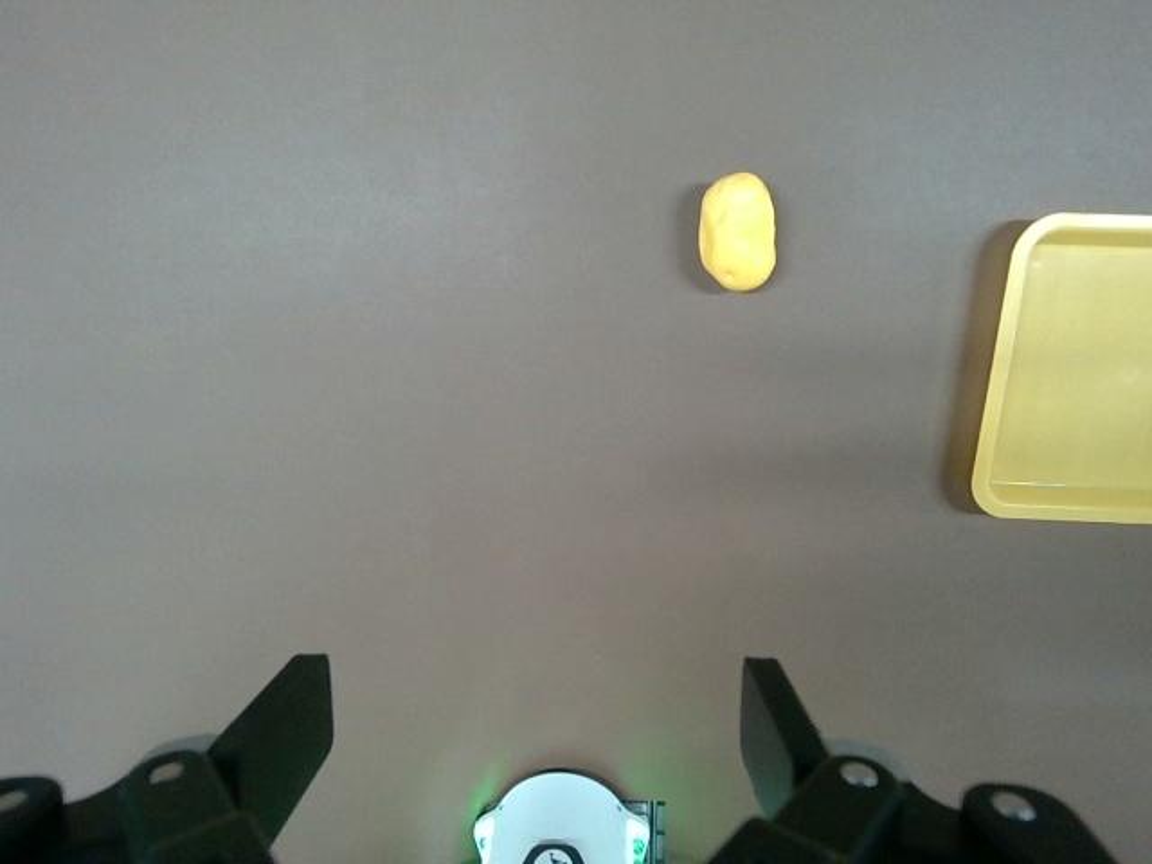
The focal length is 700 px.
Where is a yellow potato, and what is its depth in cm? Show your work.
Position in the image: (738, 215)
Opposite edges: (737, 173), (737, 290)
Span in the image = 290 − 173 = 117 px
Actual span ≈ 9.0 cm
Depth = focal length × actual span ÷ span in the image = 700 × 9.0 ÷ 117 = 53.8 cm
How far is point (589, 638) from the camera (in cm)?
68.7
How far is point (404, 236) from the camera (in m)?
0.609
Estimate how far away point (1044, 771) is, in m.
0.689
